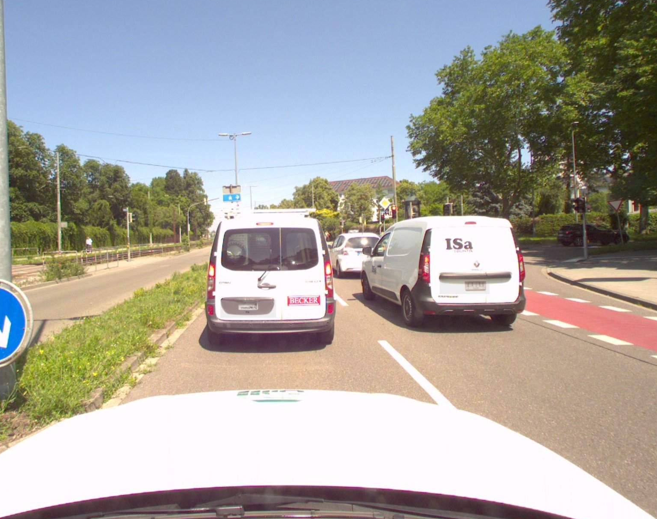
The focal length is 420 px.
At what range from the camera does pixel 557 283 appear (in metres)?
13.1

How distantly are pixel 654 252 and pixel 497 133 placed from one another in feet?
67.6

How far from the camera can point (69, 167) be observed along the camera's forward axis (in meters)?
39.7

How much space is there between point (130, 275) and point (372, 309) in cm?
1202

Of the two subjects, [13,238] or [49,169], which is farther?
[49,169]

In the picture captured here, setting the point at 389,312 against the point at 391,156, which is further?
the point at 391,156

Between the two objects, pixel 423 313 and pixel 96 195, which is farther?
pixel 96 195

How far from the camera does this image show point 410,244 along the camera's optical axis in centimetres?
716

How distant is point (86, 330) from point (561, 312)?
8.09 meters

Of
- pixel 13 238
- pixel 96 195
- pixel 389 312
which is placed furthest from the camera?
pixel 96 195

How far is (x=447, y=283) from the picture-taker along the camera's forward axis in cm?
665

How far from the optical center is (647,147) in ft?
71.9

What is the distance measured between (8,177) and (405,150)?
40.6 metres

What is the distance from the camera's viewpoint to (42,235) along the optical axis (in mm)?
35990

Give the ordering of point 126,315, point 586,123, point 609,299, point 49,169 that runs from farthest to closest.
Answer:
point 586,123 → point 49,169 → point 609,299 → point 126,315

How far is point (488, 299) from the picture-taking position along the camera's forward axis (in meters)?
6.76

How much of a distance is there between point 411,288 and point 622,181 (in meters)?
23.4

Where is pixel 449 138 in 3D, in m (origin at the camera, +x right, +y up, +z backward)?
(10.34, 10.77, -38.65)

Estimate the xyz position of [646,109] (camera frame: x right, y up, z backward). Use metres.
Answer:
(12.56, 6.08, -18.79)

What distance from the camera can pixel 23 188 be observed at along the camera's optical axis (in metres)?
38.6

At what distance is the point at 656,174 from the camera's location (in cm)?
1945

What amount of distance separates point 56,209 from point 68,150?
6.40 meters

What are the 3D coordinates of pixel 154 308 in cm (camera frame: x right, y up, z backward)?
(-317, -88, -715)
